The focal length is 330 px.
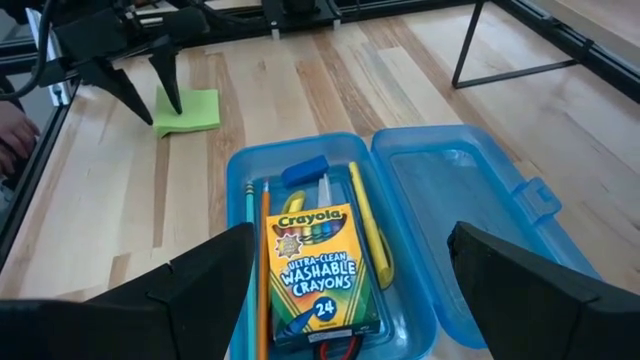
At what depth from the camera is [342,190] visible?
0.339 meters

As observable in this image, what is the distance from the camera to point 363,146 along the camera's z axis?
1.116ft

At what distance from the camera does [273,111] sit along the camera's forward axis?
0.433 meters

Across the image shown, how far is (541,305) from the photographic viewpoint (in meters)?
0.067

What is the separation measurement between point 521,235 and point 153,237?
0.351 m

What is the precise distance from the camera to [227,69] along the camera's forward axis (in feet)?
1.659

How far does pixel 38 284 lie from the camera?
0.941 ft

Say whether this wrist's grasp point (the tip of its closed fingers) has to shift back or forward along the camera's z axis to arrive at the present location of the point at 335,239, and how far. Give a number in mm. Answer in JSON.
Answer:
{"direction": "forward", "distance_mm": 146}

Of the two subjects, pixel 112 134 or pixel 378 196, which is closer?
pixel 378 196

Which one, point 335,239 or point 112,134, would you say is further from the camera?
point 112,134

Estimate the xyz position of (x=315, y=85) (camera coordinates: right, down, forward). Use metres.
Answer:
(-0.012, -0.138, 0.467)

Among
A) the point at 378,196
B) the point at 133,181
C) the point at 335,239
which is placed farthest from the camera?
the point at 133,181

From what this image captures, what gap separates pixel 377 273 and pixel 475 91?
1.022 feet

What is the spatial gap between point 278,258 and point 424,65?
1.270ft

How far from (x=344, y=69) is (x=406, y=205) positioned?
0.262m

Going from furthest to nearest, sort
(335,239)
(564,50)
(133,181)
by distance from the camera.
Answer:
(564,50) → (133,181) → (335,239)

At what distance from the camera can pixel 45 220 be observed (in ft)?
1.086

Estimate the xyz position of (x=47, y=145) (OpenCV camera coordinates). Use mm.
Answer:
(-345, -45, 400)

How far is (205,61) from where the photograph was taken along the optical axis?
1.721 ft

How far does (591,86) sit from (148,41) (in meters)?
0.572

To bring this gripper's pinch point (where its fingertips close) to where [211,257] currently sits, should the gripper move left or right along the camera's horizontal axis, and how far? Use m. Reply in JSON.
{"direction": "left", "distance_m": 0.037}

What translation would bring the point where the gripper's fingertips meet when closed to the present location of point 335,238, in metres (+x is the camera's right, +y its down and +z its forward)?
(-0.001, 0.027, 0.146)

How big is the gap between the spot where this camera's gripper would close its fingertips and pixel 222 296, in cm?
4.8

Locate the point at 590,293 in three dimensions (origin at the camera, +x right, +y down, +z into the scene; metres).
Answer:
(0.051, 0.022, 0.062)

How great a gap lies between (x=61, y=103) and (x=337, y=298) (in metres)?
0.481

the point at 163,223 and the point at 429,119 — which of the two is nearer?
the point at 163,223

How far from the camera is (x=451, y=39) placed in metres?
0.538
